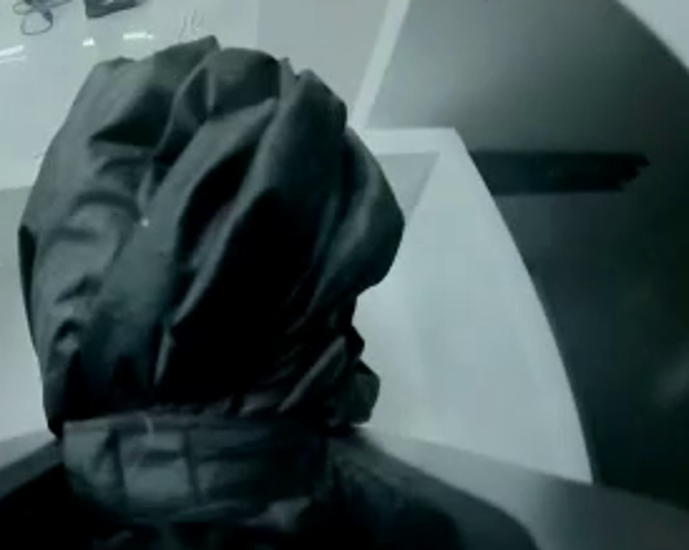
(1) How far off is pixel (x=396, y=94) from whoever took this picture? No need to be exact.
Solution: That's 18cm.
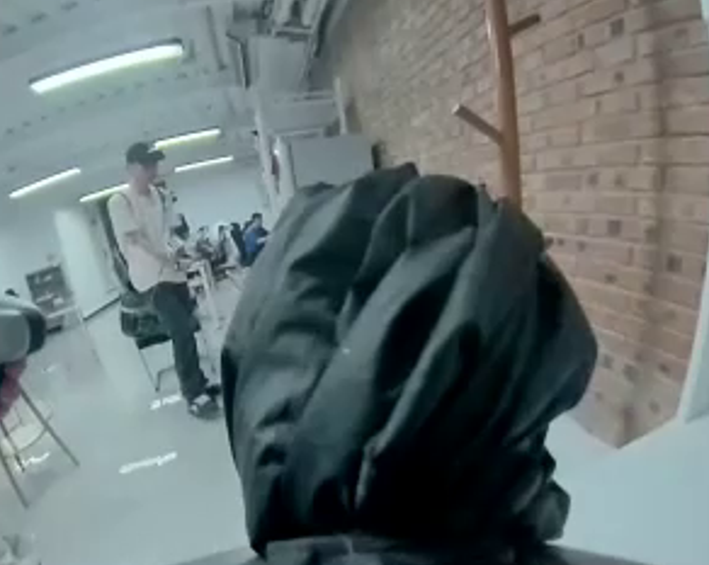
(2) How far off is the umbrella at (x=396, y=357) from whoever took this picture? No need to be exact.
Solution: That's 7cm.
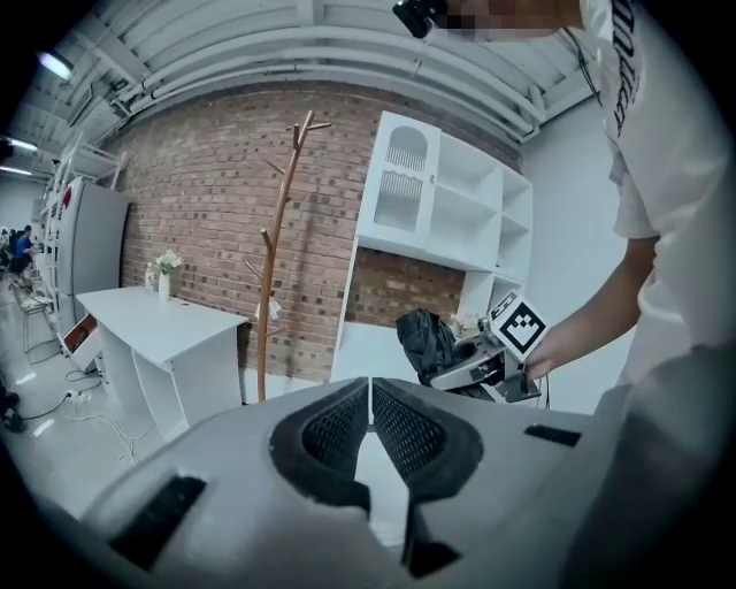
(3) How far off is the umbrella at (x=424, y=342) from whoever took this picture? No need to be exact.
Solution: That's 26cm.
